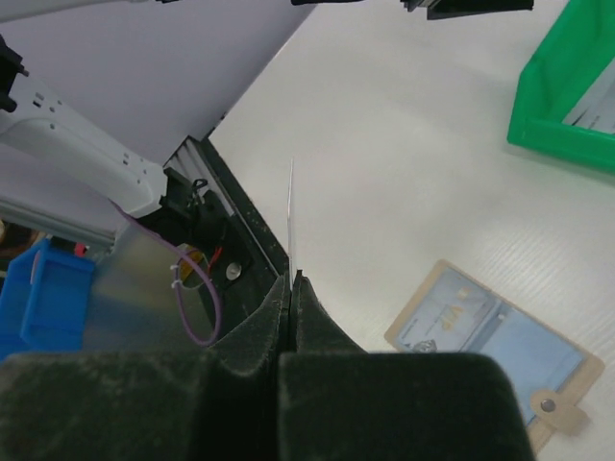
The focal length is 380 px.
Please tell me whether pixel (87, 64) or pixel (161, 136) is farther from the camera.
Pixel (161, 136).
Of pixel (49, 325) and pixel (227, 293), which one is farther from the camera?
Pixel (49, 325).
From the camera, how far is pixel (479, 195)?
39.7cm.
